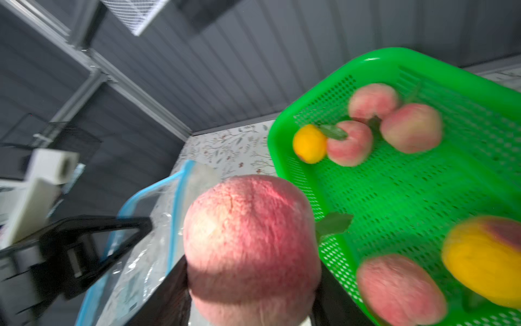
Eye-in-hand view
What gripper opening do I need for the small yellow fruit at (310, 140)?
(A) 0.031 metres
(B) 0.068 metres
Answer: B
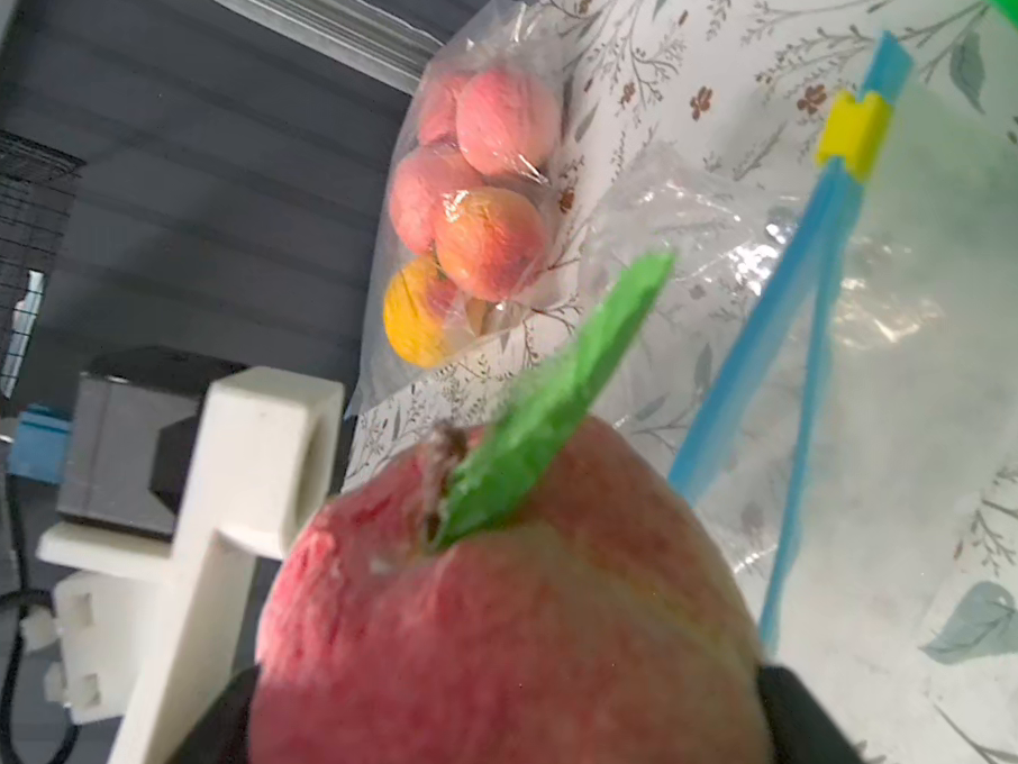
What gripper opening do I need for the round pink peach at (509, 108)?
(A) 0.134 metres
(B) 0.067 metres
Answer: B
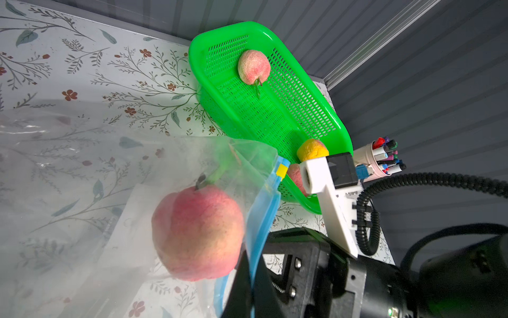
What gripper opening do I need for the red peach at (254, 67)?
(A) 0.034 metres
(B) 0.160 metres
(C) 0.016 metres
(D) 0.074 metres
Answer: D
